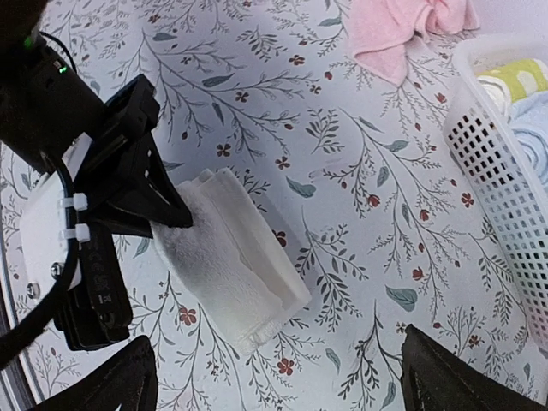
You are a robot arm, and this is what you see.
Prompt: Is the pink towel at pixel (383, 25) left or right of the robot hand?
Response: Right

Prompt: What forward distance along the gripper's axis separates the fingertips from the pink towel at pixel (383, 25)? Measure in cm.
Response: 30.6 centimeters

